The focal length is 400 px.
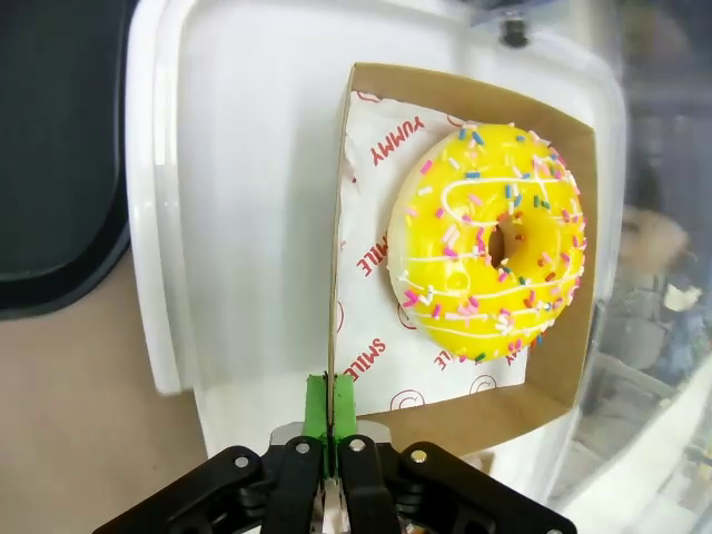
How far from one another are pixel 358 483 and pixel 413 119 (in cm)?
13.4

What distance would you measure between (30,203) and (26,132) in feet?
0.096

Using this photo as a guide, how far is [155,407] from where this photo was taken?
169 millimetres

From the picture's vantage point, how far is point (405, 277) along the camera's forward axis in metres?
0.146

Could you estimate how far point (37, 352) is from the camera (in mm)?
137

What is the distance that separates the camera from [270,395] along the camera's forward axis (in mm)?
188

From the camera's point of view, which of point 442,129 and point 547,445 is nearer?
point 442,129

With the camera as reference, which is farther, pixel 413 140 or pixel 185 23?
pixel 413 140

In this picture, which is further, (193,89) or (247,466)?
(193,89)

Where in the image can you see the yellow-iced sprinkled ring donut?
[495,259]

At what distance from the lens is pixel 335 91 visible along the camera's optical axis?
0.530 feet

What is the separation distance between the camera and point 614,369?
0.899 feet

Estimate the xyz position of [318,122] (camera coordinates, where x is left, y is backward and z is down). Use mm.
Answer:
(16, -162, -65)

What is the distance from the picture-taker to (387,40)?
0.545 ft

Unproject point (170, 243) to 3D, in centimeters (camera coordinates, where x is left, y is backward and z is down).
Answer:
(6.8, -13.6, -1.2)

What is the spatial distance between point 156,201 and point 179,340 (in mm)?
54

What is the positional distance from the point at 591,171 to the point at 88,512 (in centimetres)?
31.7

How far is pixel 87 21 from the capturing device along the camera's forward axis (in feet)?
0.369
